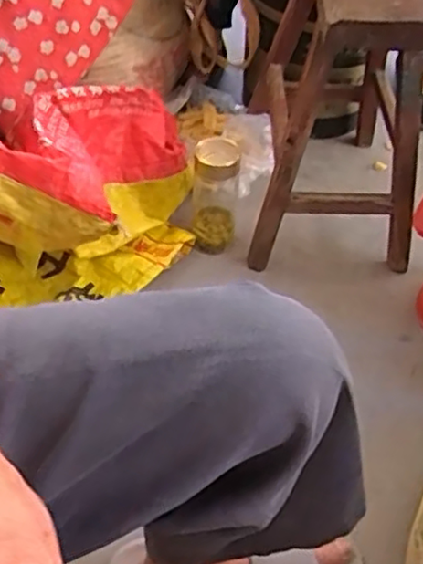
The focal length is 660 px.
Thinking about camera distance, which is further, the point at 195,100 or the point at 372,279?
the point at 195,100

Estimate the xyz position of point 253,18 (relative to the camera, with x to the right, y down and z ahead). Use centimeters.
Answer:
(7.6, -47.7, 119.5)

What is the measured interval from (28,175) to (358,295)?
539 mm

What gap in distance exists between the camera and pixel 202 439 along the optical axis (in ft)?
1.22

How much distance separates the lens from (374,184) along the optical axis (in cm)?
122.6

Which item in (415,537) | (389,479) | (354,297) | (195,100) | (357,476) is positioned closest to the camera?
(357,476)

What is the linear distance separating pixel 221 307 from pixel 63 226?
0.47 m

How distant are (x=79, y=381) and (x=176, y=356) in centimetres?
5.7

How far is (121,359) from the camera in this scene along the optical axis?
0.37 m

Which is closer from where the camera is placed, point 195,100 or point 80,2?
point 80,2

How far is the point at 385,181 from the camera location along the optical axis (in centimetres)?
124.3

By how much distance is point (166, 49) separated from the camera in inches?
47.19

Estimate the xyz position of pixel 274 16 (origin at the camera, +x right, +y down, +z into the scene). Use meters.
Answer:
(0.109, -0.461, 1.146)

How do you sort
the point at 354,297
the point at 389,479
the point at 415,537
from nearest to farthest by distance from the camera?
the point at 415,537
the point at 389,479
the point at 354,297

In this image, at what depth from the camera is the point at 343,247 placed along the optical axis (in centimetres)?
108.5

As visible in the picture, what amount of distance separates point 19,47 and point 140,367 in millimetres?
840

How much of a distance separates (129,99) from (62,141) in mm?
159

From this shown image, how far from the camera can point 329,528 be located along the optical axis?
0.59 metres

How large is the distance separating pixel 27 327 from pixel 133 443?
0.312 feet

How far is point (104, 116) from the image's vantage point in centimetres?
102.1

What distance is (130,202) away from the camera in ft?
3.44

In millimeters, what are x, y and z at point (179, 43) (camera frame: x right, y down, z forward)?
(-61, -457, 1263)

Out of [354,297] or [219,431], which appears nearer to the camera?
[219,431]
